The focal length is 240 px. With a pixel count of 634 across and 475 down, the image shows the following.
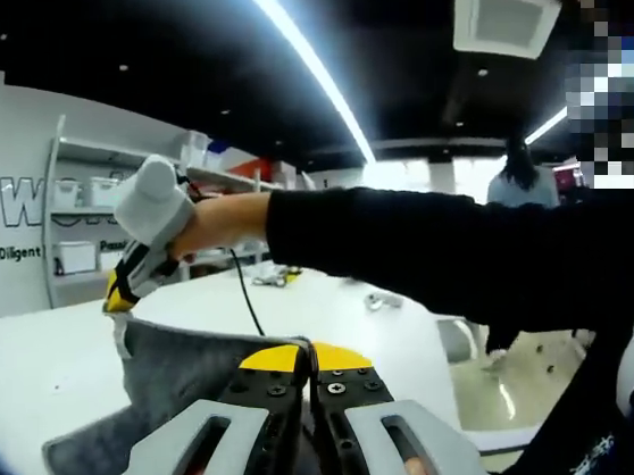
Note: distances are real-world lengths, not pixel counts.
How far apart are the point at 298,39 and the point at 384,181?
4616mm

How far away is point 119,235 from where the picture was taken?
2.05 m

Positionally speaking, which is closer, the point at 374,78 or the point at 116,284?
the point at 116,284

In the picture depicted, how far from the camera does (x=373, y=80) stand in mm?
2439

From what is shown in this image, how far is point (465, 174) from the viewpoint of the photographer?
4.90 metres

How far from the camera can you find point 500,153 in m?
4.23

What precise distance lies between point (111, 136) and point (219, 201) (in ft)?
9.63

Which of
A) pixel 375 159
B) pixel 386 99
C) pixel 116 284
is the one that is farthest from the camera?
pixel 375 159

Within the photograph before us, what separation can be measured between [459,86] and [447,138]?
1.99 m

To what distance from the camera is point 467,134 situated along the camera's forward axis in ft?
12.26

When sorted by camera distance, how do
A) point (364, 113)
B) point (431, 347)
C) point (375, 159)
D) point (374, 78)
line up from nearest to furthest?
1. point (431, 347)
2. point (374, 78)
3. point (364, 113)
4. point (375, 159)

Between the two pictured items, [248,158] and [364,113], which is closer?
[364,113]

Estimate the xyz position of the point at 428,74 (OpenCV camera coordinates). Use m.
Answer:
(1.344, -1.898, 2.131)

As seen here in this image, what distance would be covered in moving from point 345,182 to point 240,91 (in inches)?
156.09

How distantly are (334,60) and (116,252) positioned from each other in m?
3.00

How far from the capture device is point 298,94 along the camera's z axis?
109.08 inches

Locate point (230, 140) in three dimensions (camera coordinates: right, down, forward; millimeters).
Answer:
(-1553, -1765, 3919)

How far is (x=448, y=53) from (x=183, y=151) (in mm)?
3014

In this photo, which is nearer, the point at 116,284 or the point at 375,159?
the point at 116,284

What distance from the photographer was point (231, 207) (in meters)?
0.24

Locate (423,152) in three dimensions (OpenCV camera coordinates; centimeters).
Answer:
(254.1, -199.5, 509.6)

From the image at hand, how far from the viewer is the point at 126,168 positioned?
205.2 cm

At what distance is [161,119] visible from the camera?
99.08 inches
